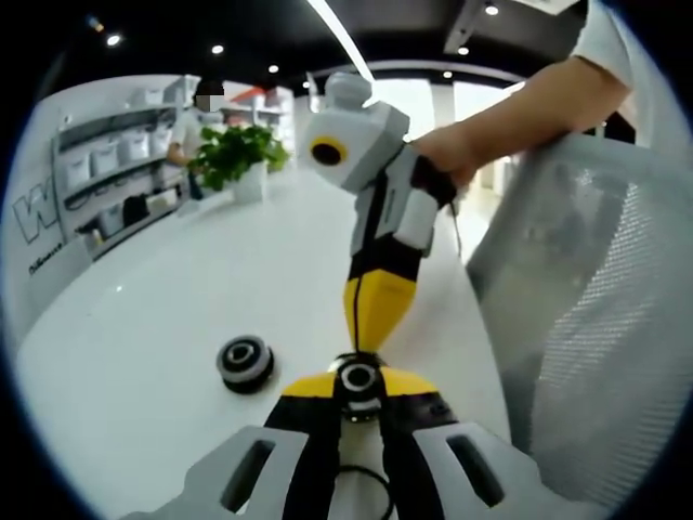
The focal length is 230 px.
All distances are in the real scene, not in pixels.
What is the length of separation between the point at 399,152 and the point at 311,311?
15.3 cm

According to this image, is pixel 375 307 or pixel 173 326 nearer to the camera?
pixel 375 307

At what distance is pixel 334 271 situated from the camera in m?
0.268

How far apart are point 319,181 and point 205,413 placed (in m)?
0.946

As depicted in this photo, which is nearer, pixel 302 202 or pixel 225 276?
pixel 225 276

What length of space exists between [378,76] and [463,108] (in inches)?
78.02

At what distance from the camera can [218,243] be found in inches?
15.62

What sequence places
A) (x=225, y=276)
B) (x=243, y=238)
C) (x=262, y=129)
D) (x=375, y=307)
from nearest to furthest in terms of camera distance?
(x=375, y=307) < (x=225, y=276) < (x=243, y=238) < (x=262, y=129)

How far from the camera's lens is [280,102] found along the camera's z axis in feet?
10.851

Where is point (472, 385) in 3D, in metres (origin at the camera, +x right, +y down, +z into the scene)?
(0.078, 0.078, 0.124)

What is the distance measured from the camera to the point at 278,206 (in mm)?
600

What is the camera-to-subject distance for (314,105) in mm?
1647

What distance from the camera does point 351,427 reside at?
110 millimetres

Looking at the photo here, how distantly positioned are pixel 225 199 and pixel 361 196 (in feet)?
2.996

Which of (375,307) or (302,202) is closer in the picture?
(375,307)

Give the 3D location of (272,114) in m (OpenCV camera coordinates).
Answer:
(-1.424, -2.649, 3.201)

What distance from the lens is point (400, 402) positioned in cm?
7.9

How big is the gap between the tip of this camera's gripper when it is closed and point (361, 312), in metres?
0.035

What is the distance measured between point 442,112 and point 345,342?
5.357 meters

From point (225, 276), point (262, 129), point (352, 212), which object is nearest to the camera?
point (225, 276)

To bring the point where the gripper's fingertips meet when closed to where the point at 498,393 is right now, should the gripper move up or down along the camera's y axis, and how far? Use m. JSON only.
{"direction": "down", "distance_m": 0.025}

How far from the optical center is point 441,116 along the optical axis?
3.937m

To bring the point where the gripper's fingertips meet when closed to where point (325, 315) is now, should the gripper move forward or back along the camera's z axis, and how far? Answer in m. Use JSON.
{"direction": "forward", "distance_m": 0.085}

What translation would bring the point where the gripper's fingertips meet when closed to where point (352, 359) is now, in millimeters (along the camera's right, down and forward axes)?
(-5, -2, 19)

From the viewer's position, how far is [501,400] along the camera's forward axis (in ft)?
0.354

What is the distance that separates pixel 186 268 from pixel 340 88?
35.2 centimetres

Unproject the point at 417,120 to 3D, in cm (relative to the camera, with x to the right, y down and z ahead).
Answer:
(134.8, -311.1, 409.3)
